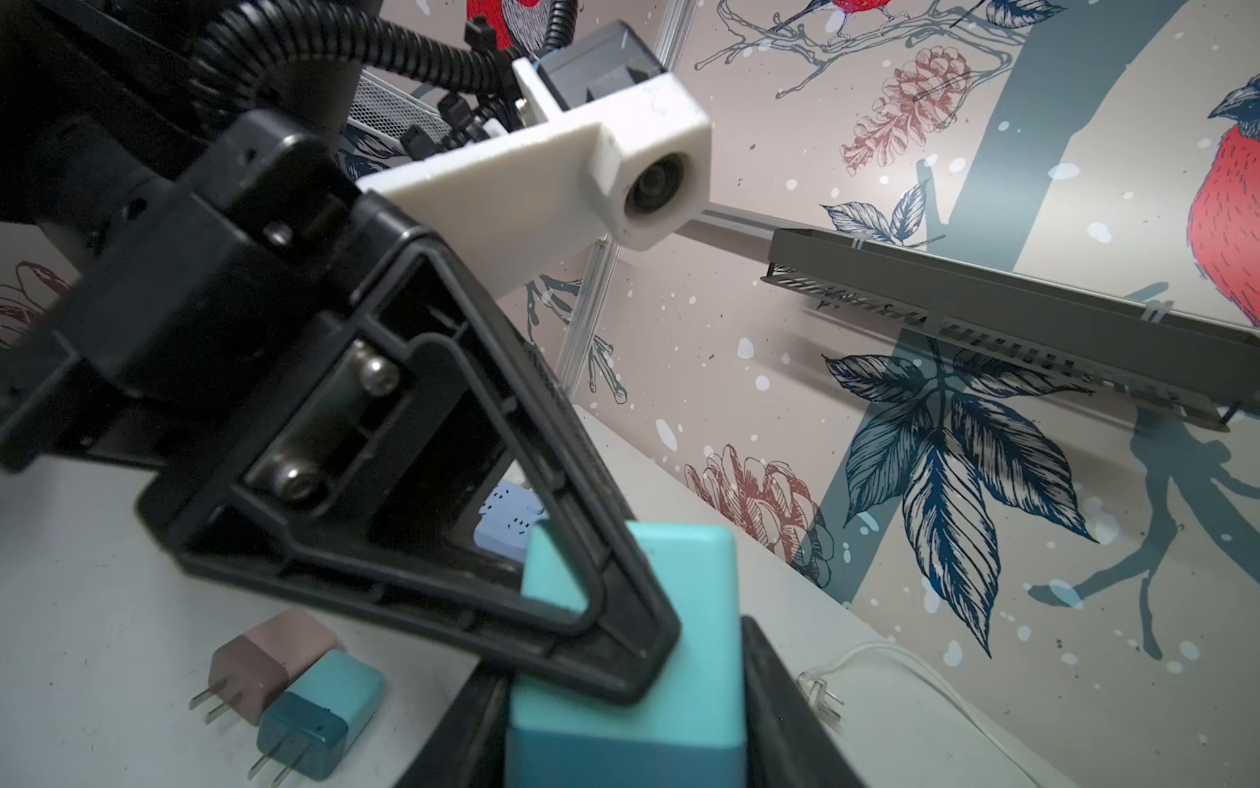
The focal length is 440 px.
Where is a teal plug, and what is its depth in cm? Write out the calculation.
Location: (312, 723)
Edges: (279, 697), (347, 749)
Size in the image = √((347 - 279)² + (749 - 697)²) = 86 px
Actual size ≈ 4.4 cm
Distance from the camera = focal length × actual size / size in the image = 440 × 4.4 / 86 = 22.5 cm
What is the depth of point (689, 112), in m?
0.11
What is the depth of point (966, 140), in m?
0.56
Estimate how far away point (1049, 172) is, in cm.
50.6
